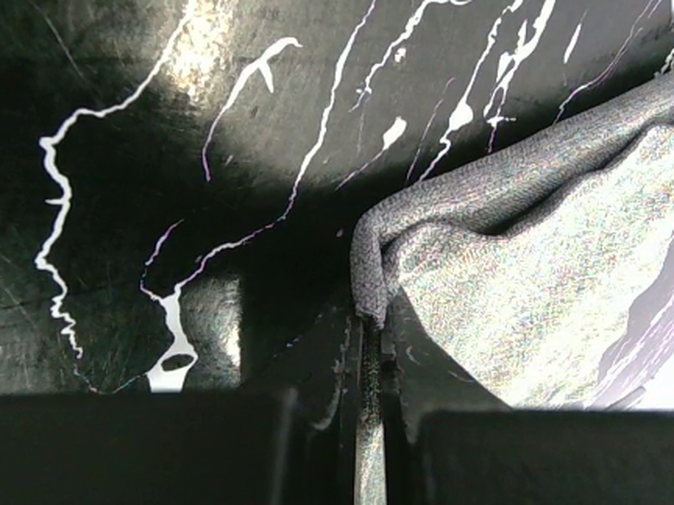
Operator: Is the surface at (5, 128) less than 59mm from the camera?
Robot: No
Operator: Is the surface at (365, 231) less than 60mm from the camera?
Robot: No
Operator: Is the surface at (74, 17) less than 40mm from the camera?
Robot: No
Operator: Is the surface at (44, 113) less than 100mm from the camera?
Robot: Yes
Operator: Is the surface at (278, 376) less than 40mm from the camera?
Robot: No
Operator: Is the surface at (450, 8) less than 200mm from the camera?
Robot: Yes
